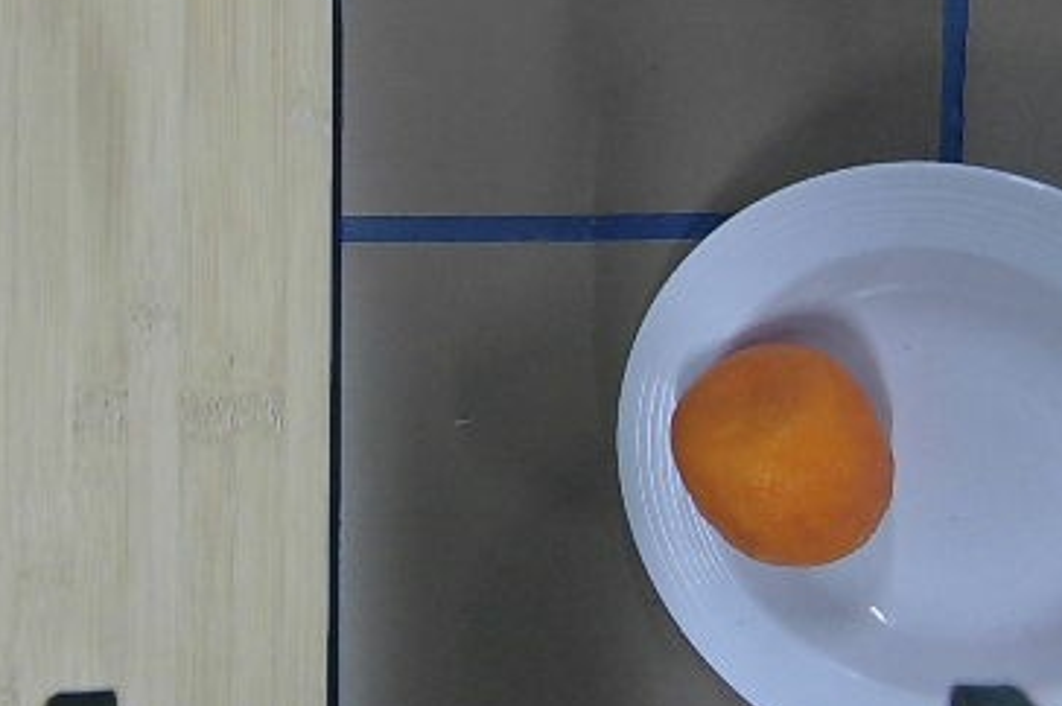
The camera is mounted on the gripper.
| required jaw opening for the orange at (780, 439) (meters) | 0.08 |
| distance camera to the orange at (780, 439) (meters) | 0.48 |
